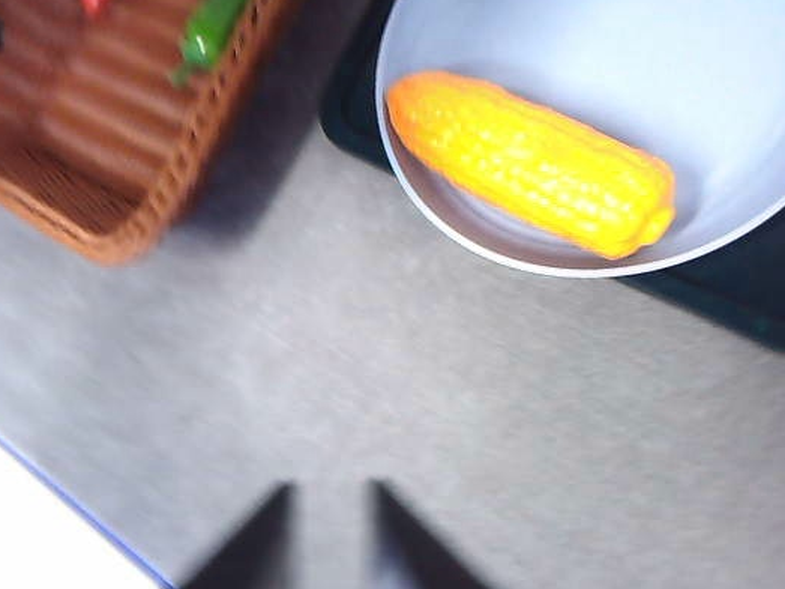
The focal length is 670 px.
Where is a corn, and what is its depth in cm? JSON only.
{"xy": [536, 161], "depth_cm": 28.1}
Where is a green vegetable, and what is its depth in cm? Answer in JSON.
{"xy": [215, 17], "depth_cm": 35.6}
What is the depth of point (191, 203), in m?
0.38
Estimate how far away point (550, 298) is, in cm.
32.1
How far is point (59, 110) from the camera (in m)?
0.44
